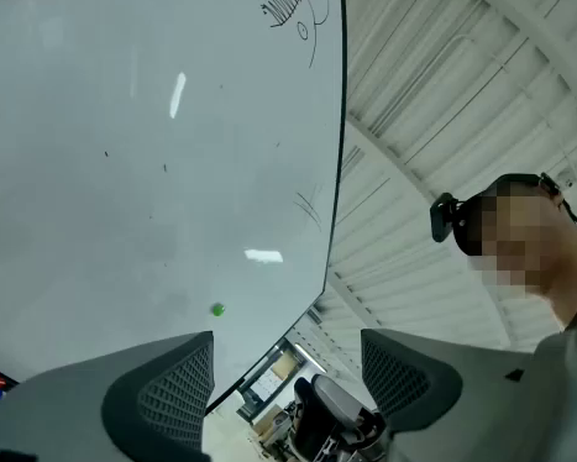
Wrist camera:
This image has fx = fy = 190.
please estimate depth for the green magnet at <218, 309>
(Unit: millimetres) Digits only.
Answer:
367
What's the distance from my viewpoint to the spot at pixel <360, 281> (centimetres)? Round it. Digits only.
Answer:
235
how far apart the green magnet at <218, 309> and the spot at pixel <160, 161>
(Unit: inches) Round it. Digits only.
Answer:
12
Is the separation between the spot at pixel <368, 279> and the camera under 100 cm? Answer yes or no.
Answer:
no
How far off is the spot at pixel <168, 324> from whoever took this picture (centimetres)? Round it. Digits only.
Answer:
28
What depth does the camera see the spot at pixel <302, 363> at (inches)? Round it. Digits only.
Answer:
171
